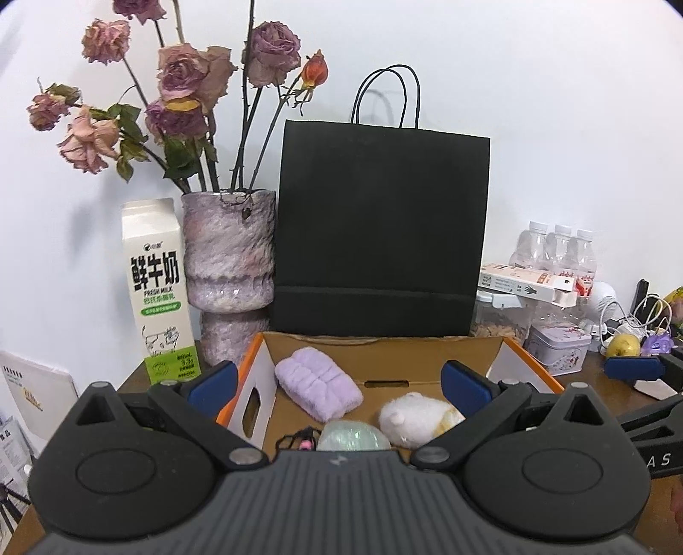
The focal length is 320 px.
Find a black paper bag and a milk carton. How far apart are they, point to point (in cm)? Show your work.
Black paper bag: pixel (379, 230), depth: about 36.8 cm
Milk carton: pixel (156, 290), depth: about 33.1 cm
Difference across the image: about 27.1 cm
Depth difference = 36.8 - 33.1 = 3.7 cm
Distance = sqrt(difference across the image^2 + depth difference^2) = sqrt(27.1^2 + 3.7^2) = 27.4 cm
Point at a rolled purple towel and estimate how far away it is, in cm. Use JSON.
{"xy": [318, 389], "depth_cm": 32.1}
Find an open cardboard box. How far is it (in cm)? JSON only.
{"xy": [260, 376], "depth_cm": 33.4}
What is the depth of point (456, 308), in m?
0.389
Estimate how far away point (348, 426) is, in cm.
24.4
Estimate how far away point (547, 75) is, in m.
0.395
